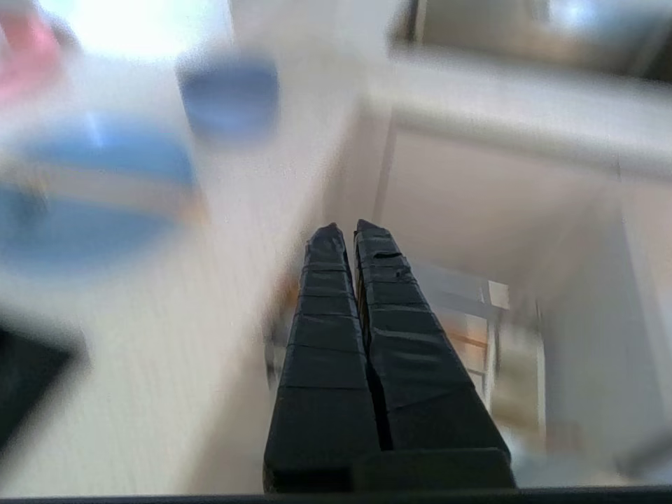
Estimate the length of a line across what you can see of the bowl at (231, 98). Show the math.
Real size ≈ 10.3 cm
Endpoints: (183, 98), (278, 98)
Size in pixels = 278 − 183 = 95 px
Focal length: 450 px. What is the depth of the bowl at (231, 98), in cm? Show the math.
Distance from the camera = focal length × real size / size in pixels = 450 × 10.3 / 95 = 48.8 cm
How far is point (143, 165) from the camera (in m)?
0.442
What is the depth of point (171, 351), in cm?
32.3
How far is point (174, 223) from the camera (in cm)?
40.3
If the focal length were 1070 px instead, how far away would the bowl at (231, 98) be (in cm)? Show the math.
Distance from the camera = focal length × real size / size in pixels = 1070 × 10.3 / 95 = 116.0 cm
